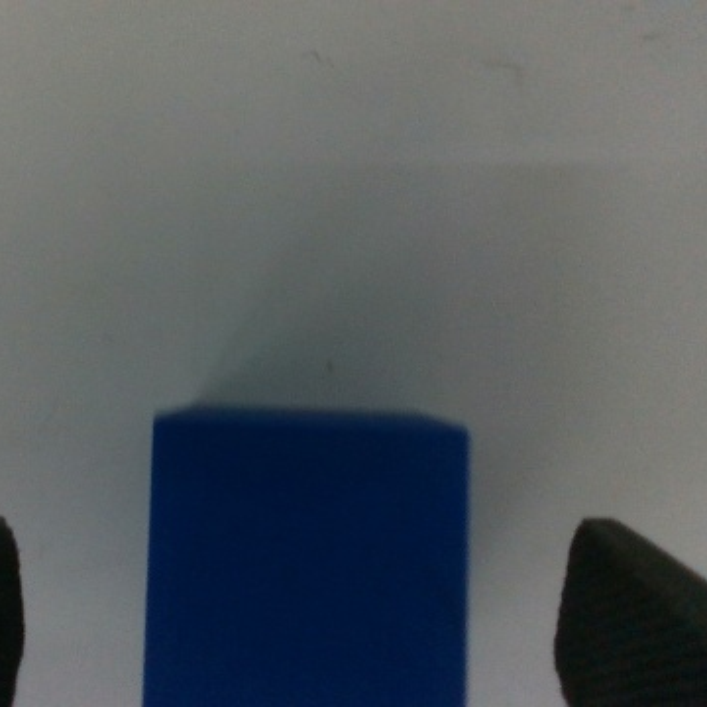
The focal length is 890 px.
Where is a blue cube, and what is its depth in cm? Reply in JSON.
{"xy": [311, 556], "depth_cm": 13.3}
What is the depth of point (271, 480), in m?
0.134
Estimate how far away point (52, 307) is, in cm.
18.7
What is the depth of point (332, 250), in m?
0.184
